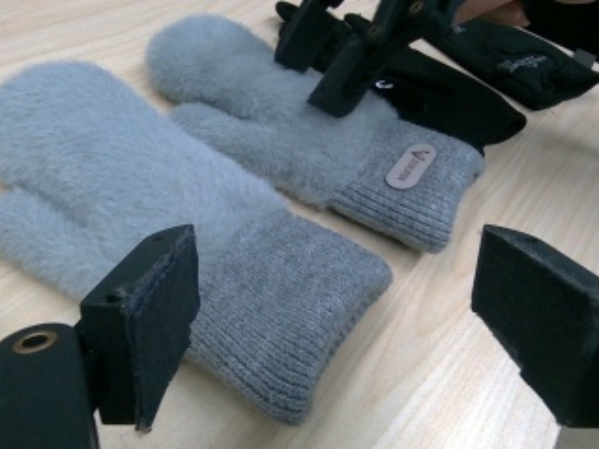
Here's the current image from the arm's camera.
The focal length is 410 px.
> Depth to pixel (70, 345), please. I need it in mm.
About 63 mm from the camera.
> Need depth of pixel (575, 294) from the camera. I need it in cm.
7.0 cm or so.
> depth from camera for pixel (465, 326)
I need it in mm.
I'd say 195 mm.
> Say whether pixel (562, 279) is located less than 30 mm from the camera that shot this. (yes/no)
No.
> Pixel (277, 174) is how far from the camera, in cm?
Close to 22.1 cm.
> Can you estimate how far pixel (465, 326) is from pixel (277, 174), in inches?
About 4.8 in.
